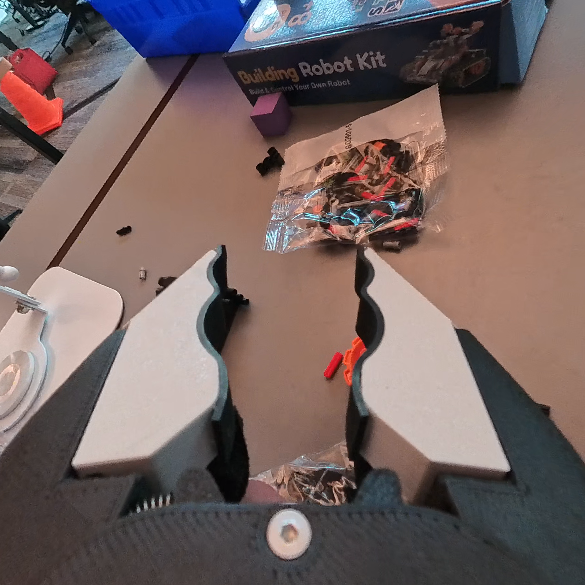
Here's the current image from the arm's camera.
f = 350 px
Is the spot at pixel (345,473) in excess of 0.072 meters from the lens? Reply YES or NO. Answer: YES
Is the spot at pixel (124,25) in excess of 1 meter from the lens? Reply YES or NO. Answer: NO
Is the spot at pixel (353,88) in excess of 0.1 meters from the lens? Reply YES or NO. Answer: YES
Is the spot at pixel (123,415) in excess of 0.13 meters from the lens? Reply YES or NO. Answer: NO
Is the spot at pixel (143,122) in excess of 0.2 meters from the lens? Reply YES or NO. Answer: YES
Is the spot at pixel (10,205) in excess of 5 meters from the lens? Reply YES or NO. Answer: NO
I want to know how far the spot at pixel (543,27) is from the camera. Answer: 0.249 meters
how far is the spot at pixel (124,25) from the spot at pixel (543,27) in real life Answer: 0.515 meters
